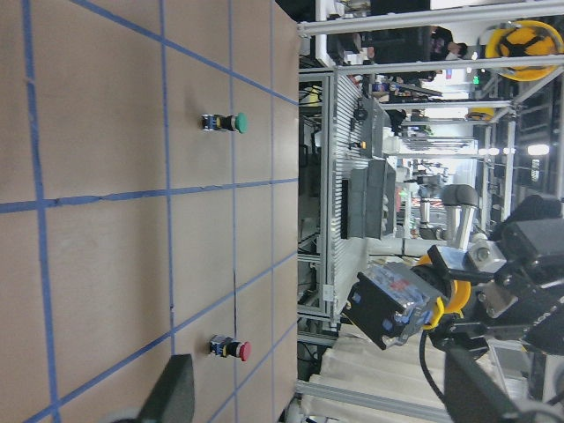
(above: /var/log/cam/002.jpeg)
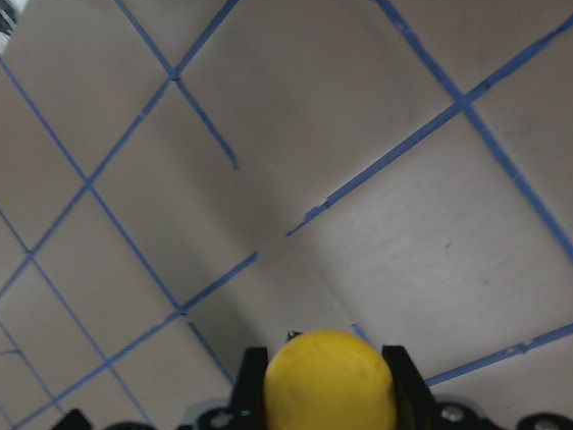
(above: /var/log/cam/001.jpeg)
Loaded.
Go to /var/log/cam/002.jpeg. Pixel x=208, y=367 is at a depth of 0.718 metres.
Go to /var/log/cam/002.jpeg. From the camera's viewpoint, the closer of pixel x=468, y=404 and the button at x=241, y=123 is pixel x=468, y=404.
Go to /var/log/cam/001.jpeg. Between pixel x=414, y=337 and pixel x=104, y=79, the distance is 0.512 metres.
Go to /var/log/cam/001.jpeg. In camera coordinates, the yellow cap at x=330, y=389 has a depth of 0.147 metres.
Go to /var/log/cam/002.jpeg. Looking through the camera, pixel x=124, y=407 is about 0.543 metres away.
